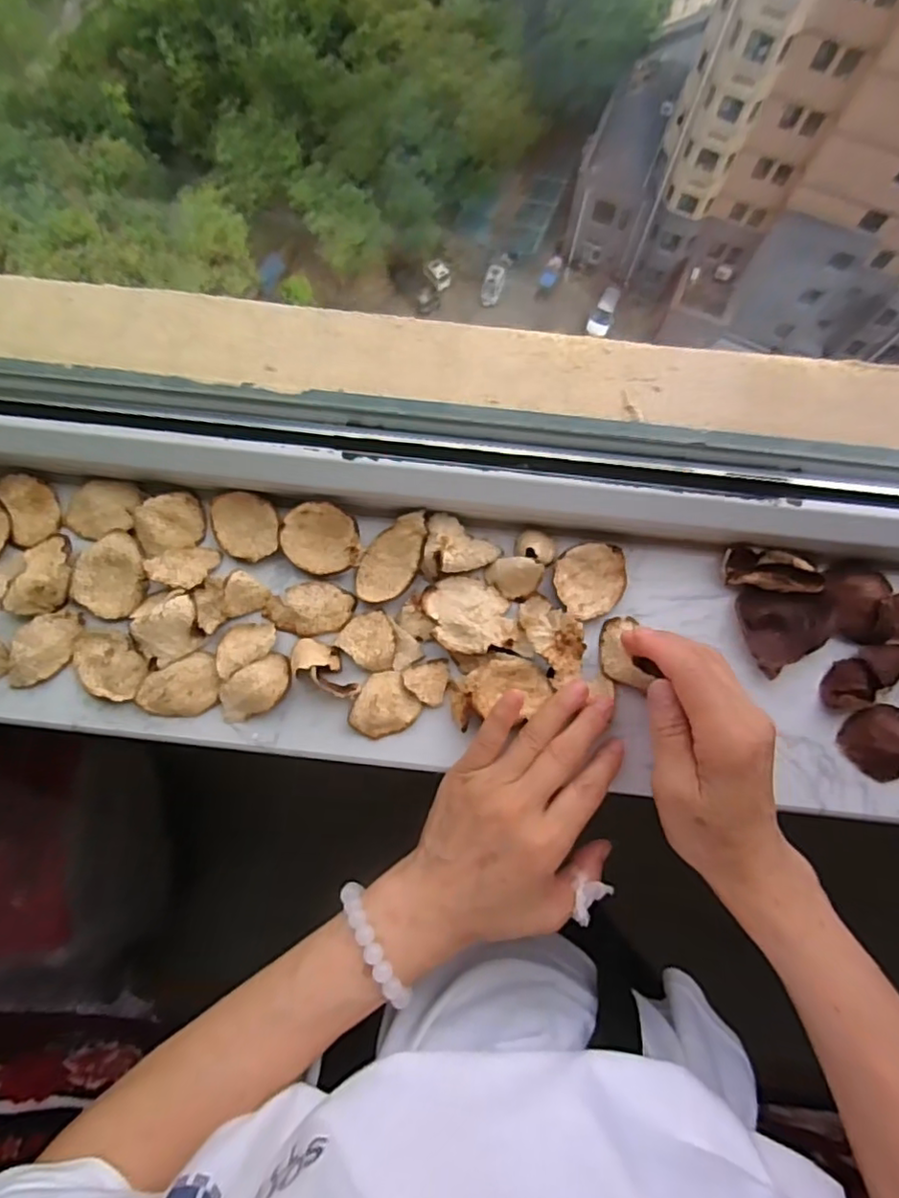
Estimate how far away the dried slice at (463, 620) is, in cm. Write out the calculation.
Opposite edges: (421, 605), (510, 605)
True span ≈ 5.3 cm
Apparent span = 510 − 421 = 89 px
Focal length ≈ 620 px
Distance from the camera = focal length × true span ÷ apparent span = 620 × 5.3 ÷ 89 = 36.9 cm
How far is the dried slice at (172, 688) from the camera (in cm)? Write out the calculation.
Opposite edges: (136, 704), (216, 668)
True span ≈ 5.2 cm
Apparent span = √((216 − 136)² + (704 − 668)²) = 88 px
Distance from the camera = focal length × true span ÷ apparent span = 620 × 5.2 ÷ 88 = 36.6 cm
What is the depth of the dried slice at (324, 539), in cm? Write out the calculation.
Opposite edges: (279, 539), (359, 539)
True span ≈ 5.0 cm
Apparent span = 359 − 279 = 80 px
Distance from the camera = focal length × true span ÷ apparent span = 620 × 5.0 ÷ 80 = 38.8 cm
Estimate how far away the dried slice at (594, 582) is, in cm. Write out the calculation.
Opposite edges: (589, 542), (589, 621)
True span ≈ 4.9 cm
Apparent span = 621 − 542 = 79 px
Distance from the camera = focal length × true span ÷ apparent span = 620 × 4.9 ÷ 79 = 38.5 cm
